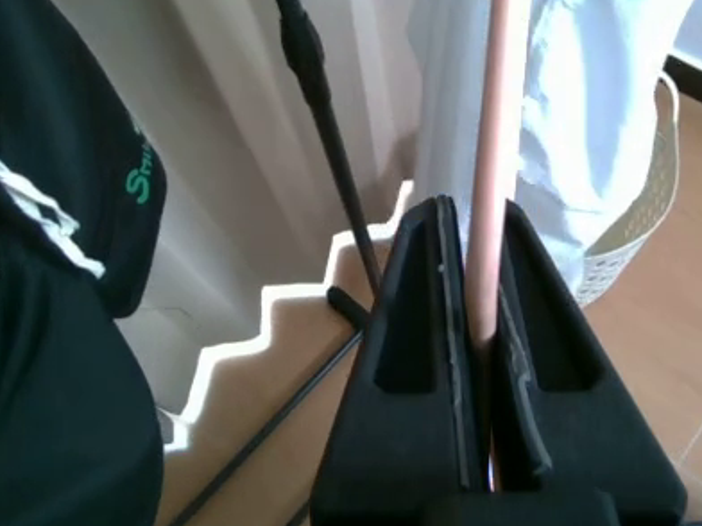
<question>What's the range from the camera to the surface at 49,449?</question>
<answer>About 44.3cm</answer>
<question>Which of the surface at 36,455 and the surface at 333,319 is at the greater distance from the camera?</question>
<answer>The surface at 333,319</answer>
<question>How far do you reckon the surface at 49,449 is from the surface at 36,455?</question>
<answer>About 1.0cm</answer>
<question>Find the depth of the surface at 303,335.</question>
<answer>About 127.7cm</answer>
<question>what is distance of the surface at 692,229 to the camera</question>
<answer>About 120.6cm</answer>
<question>how far away is the surface at 692,229 from the surface at 303,335</question>
<answer>About 88.9cm</answer>
